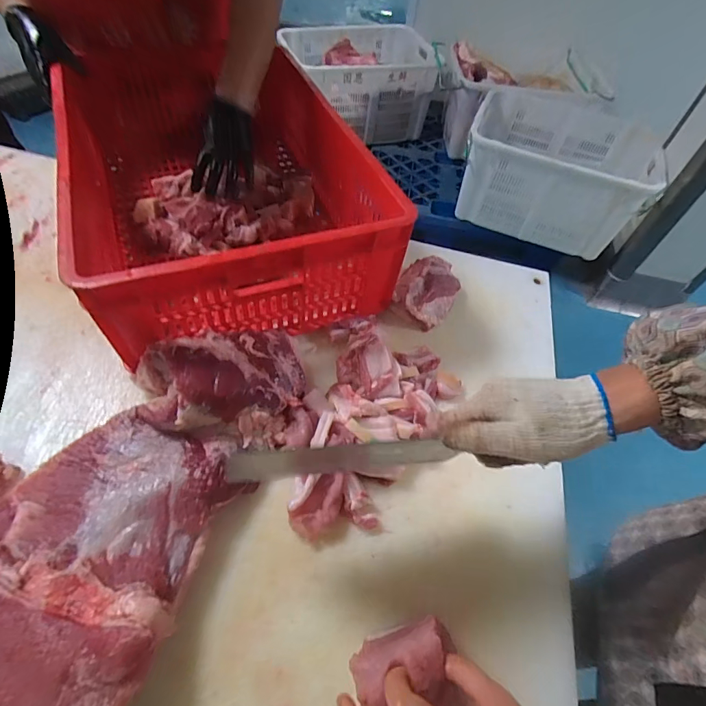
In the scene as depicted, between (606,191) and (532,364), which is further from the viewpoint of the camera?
(606,191)

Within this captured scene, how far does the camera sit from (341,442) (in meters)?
0.494

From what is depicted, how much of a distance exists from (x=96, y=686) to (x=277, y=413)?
28.9cm

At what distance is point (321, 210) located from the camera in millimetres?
845

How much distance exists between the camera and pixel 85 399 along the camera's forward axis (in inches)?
21.24

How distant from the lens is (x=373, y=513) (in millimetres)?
486

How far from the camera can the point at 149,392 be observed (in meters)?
0.540

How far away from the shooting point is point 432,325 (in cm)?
65.4

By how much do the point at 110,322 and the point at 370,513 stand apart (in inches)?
14.68

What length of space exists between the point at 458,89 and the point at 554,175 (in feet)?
2.191

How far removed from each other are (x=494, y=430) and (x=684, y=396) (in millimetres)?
137

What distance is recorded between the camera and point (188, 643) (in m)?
0.404

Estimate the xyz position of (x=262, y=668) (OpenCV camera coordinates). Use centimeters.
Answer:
(-8.6, 30.2, 39.9)

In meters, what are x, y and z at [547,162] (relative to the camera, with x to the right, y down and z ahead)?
(0.675, -0.664, 1.452)

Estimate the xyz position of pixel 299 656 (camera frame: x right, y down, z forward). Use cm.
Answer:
(-5.2, 29.4, 40.5)

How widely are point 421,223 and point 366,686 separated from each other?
169.7 centimetres

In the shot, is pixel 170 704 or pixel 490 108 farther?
pixel 490 108

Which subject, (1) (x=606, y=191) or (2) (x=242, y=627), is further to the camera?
(1) (x=606, y=191)

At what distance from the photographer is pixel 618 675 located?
49.0cm

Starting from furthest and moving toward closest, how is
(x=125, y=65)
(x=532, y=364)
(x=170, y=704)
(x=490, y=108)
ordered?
(x=490, y=108) → (x=125, y=65) → (x=532, y=364) → (x=170, y=704)

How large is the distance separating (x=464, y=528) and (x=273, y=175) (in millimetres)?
721

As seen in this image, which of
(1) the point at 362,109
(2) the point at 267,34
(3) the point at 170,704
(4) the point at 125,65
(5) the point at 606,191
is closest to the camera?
(3) the point at 170,704

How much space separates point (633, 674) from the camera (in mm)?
484
